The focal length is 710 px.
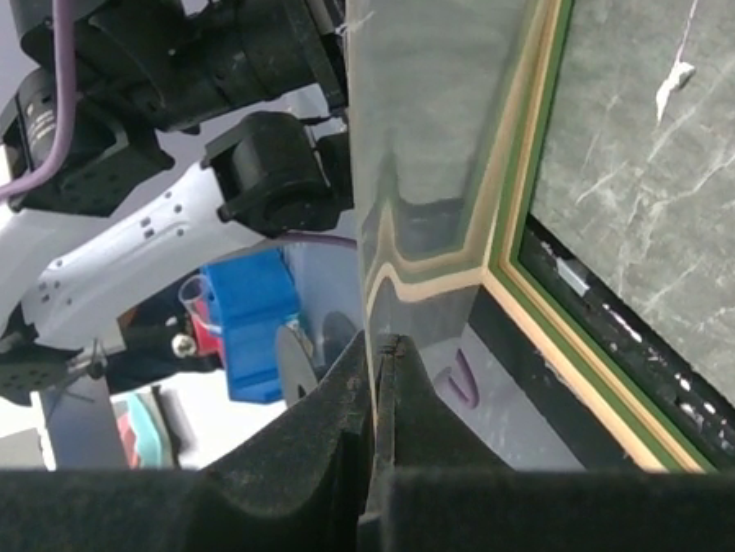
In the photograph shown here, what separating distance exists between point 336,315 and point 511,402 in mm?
395

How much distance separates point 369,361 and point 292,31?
10.93 inches

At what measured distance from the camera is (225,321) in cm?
101.5

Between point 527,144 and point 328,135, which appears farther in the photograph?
point 328,135

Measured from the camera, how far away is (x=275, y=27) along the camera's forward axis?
0.359 metres

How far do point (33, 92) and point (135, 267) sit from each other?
0.169m

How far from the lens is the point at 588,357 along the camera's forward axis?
0.407 m

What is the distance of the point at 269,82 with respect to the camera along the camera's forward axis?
0.377 metres

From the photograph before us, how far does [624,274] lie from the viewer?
0.376 meters

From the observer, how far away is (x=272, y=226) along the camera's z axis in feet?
1.736

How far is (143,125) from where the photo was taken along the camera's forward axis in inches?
15.76

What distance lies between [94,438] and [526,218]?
805 millimetres

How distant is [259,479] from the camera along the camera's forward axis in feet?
0.240

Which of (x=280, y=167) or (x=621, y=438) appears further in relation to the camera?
(x=280, y=167)

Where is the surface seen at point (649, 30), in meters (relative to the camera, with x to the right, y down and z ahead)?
(0.130, -0.114, 0.317)

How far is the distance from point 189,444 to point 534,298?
2.998 metres

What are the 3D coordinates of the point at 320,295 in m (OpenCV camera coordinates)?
(-0.061, 0.025, 0.939)

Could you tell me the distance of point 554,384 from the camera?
1.499ft

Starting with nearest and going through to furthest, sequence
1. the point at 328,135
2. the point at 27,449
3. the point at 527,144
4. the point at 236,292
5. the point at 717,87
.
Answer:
the point at 717,87 < the point at 527,144 < the point at 328,135 < the point at 236,292 < the point at 27,449

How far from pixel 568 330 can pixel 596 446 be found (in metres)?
0.074

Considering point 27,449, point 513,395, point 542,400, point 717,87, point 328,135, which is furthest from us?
point 27,449

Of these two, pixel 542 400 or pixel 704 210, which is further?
pixel 542 400

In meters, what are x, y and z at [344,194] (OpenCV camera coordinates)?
(-0.017, -0.062, 0.540)
